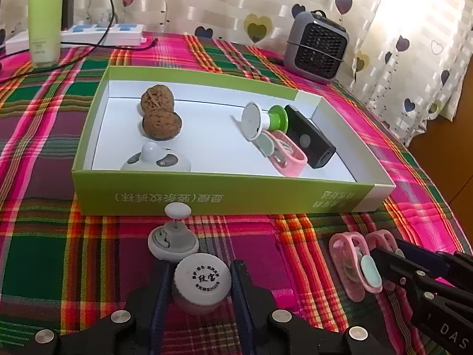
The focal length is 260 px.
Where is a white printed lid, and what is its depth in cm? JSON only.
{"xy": [202, 284], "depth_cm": 10.9}
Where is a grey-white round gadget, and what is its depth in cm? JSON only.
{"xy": [173, 242], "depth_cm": 12.1}
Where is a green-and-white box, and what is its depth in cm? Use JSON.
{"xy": [224, 196], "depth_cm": 14.2}
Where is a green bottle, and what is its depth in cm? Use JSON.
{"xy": [45, 15], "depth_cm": 21.1}
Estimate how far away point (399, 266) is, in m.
0.125
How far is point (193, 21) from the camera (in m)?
0.448
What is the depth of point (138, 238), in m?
0.137
